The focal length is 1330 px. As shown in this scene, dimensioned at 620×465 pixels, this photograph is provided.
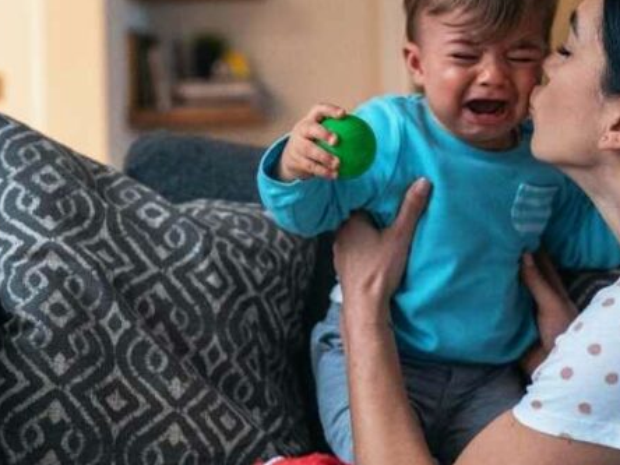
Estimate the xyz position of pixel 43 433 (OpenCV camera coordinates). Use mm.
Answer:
(-286, 217, 1435)

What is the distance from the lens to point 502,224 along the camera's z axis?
1698 mm

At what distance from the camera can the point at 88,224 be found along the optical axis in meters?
1.57

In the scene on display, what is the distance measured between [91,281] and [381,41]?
3.39 metres

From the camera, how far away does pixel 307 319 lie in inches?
74.6

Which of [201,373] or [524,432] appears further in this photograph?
[201,373]

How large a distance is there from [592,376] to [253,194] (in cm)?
89

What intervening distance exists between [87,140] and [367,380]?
3180mm

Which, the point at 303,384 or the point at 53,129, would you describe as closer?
the point at 303,384

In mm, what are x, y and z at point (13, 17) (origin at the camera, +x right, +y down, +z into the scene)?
(-1028, -745, 4628)

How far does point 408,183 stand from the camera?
5.54 ft

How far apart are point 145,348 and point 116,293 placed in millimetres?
73

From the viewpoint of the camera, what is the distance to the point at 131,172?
6.50 ft

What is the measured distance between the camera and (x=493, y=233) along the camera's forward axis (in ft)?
5.55

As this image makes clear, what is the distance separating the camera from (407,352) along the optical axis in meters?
1.73

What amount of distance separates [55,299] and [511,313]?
1.96 feet

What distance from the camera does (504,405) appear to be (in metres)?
1.70

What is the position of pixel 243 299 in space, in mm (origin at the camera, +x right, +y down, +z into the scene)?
(-83, 84, 1675)

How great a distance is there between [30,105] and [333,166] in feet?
10.6

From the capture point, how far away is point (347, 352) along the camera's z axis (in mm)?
1556

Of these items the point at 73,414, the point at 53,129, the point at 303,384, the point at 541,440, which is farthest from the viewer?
the point at 53,129

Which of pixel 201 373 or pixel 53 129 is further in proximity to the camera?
pixel 53 129

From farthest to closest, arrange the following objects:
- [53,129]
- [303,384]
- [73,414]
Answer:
[53,129] → [303,384] → [73,414]
